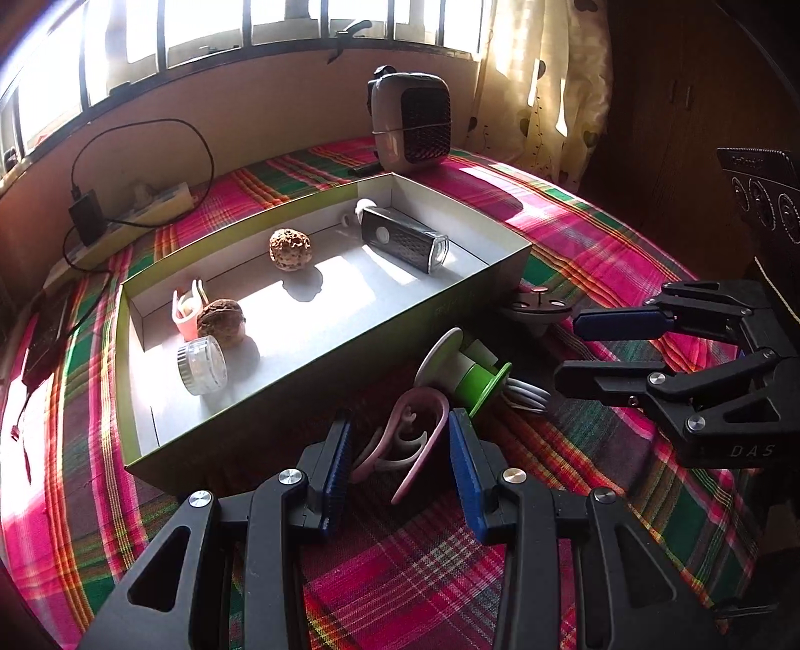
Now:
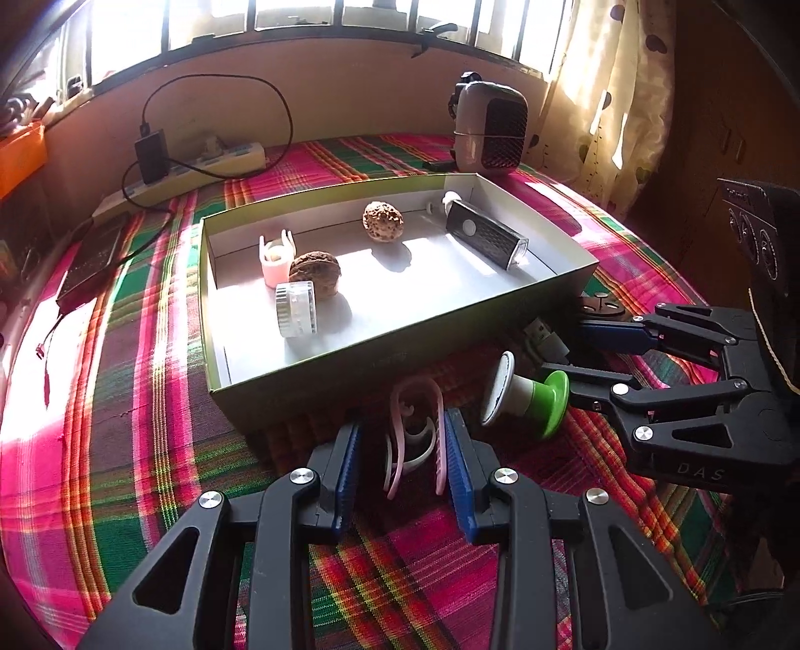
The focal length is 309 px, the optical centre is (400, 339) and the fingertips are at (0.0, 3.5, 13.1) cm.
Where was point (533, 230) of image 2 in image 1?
[458, 222]
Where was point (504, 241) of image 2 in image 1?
[419, 243]
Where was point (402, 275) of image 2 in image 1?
[311, 303]
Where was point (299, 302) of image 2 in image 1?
[198, 361]
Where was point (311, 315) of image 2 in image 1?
[211, 372]
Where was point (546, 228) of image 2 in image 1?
[473, 217]
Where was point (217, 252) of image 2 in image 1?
[143, 312]
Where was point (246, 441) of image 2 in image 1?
[177, 501]
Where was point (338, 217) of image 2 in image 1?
[250, 252]
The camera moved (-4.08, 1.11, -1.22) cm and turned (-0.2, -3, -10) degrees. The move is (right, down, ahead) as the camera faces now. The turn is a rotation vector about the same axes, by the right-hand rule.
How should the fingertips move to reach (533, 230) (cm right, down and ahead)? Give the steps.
Match in image 1: (458, 222)
Lens distortion: too large to triangulate
Depth by eye ≈ 22.8 cm
Right of the camera ≈ 11.0 cm
Down from the camera ≈ -9.1 cm
From the fingertips = (right, down, depth) - fingertips = (11.0, -9.1, 22.8) - (0.0, 3.5, 13.1) = (11.0, -12.6, 9.7) cm
If I closed now, would that point be between the fingertips? no
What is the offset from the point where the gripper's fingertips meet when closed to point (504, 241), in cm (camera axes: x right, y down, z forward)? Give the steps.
Match in image 1: (419, 243)
Lens distortion: too large to triangulate
Depth by eye ≈ 20.3 cm
Right of the camera ≈ 7.4 cm
Down from the camera ≈ -7.0 cm
From the fingertips = (right, down, depth) - fingertips = (7.4, -7.0, 20.3) - (0.0, 3.5, 13.1) = (7.4, -10.5, 7.2) cm
If I closed now, would that point be between the fingertips? no
